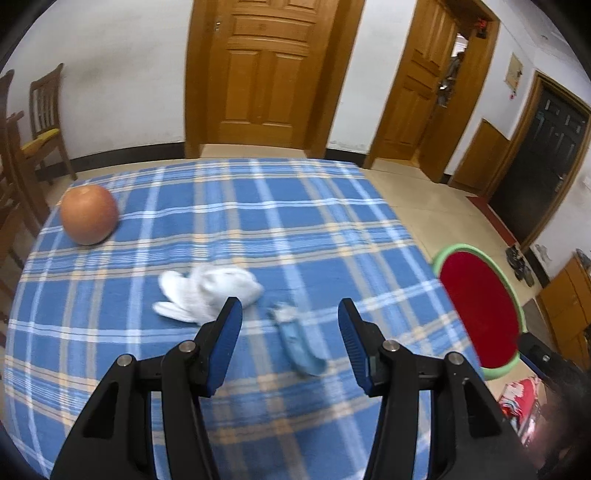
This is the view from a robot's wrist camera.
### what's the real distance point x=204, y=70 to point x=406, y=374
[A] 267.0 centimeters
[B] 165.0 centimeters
[B]

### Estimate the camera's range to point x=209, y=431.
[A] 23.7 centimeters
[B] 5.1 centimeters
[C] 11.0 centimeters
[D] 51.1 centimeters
[C]

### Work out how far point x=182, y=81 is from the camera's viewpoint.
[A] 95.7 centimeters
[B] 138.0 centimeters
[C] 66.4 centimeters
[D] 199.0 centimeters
[A]

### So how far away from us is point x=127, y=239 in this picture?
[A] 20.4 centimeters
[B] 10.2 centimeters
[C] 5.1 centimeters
[A]

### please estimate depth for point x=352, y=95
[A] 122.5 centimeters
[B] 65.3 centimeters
[A]

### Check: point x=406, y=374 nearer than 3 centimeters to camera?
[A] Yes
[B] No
[B]

